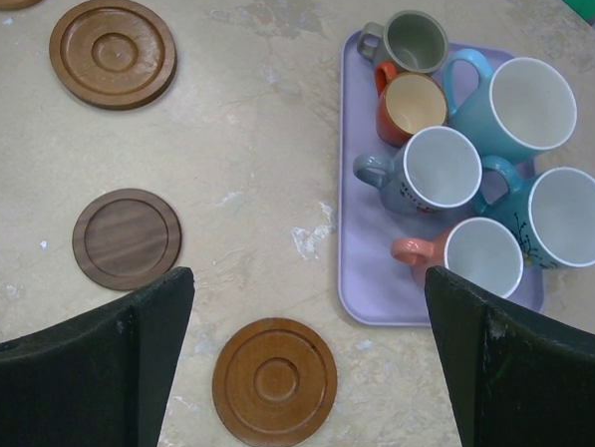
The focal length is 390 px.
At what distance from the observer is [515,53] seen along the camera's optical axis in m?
0.457

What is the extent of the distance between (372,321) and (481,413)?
0.893 feet

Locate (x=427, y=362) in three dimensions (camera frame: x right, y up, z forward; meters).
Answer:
(0.126, -0.135, 0.371)

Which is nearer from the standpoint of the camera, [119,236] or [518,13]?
[119,236]

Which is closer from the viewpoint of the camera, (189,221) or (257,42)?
(189,221)

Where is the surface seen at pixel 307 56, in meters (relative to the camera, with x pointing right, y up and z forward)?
(0.011, 0.175, 0.412)

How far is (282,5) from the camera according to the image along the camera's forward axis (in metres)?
0.419

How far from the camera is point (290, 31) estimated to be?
41.5 centimetres

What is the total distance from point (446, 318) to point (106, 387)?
0.323 feet

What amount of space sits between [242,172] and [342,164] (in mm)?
97

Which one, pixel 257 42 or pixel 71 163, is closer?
pixel 71 163

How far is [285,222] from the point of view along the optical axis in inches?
14.79

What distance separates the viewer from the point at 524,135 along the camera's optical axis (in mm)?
359

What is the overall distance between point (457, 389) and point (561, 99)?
32.3cm

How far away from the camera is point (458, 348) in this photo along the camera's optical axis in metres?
0.114

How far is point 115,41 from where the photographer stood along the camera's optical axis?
377 millimetres

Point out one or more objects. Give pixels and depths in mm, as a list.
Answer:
- lavender tray [370,276]: 375 mm

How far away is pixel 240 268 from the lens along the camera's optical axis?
361 millimetres
